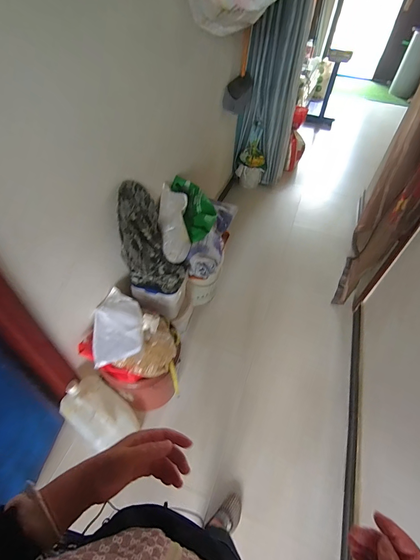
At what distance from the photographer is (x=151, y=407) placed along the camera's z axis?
124.4cm

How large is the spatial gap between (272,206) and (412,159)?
39.50 inches

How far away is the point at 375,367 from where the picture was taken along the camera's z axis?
1.180 m

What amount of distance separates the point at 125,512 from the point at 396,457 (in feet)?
2.681

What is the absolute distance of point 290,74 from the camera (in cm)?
191.5

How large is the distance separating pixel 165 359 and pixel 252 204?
5.883 feet

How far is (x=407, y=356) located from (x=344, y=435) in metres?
0.490

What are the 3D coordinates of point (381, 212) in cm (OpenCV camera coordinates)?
(111.1, -44.1, 188.1)

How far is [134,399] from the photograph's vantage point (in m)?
1.207

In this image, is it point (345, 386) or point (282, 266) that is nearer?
point (345, 386)

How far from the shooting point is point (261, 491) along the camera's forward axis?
110.4 centimetres

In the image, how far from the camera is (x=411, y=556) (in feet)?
0.905

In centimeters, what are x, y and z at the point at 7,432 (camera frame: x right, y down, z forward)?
(-56.2, 42.2, 80.4)

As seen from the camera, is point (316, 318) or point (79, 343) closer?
point (79, 343)

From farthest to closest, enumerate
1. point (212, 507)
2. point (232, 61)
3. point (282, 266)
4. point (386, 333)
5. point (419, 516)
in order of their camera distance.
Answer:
point (282, 266), point (232, 61), point (386, 333), point (212, 507), point (419, 516)

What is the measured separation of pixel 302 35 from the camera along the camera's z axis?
1.777 meters

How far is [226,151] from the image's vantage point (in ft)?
6.691

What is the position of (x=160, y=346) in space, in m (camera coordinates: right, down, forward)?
(-0.174, 0.233, 1.024)

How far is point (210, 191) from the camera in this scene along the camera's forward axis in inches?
79.93

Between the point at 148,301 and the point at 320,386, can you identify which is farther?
the point at 320,386

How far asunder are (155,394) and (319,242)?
1.522 m

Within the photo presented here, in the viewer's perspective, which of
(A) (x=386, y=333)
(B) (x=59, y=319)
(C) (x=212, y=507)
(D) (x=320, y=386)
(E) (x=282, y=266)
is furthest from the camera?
(E) (x=282, y=266)

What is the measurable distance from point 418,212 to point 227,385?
1.111 meters
